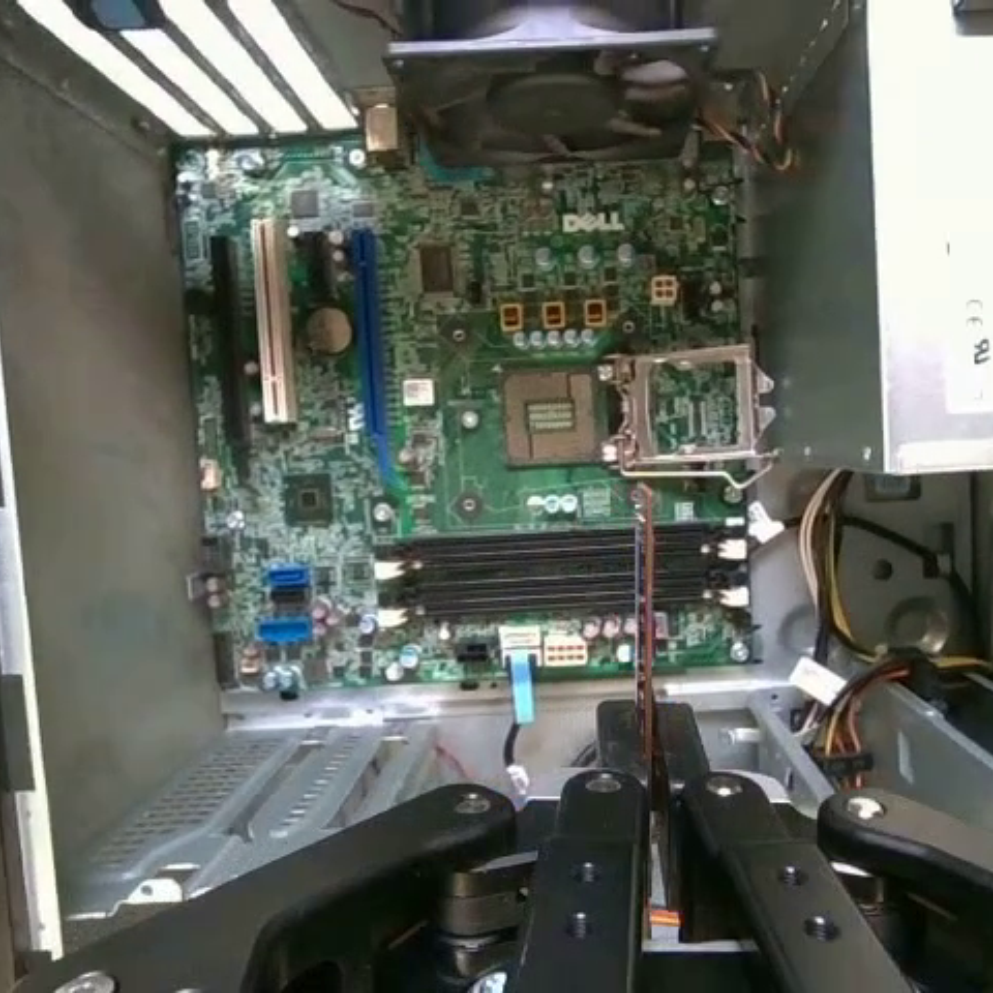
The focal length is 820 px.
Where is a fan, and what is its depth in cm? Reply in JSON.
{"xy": [505, 81], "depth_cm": 24.2}
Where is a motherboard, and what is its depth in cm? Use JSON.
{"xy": [449, 363], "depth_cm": 36.4}
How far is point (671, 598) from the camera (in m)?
0.367
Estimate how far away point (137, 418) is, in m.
0.322
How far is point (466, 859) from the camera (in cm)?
10.3
